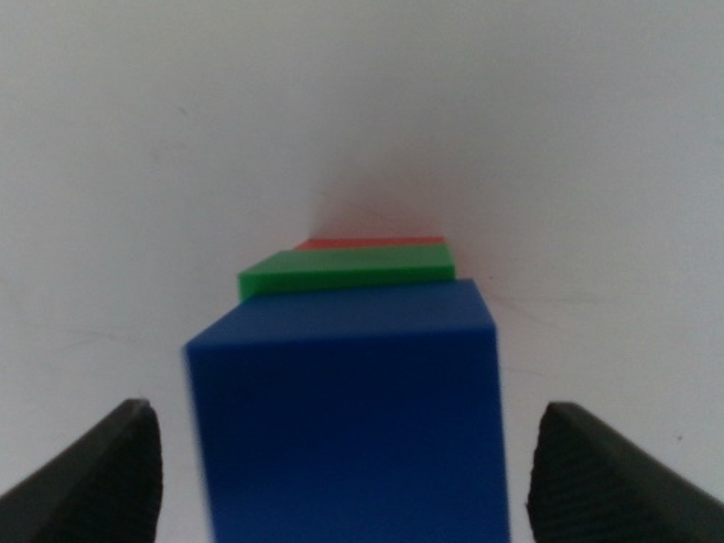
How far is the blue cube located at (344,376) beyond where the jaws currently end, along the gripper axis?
0.012 meters
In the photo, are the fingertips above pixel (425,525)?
yes
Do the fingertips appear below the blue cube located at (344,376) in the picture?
yes
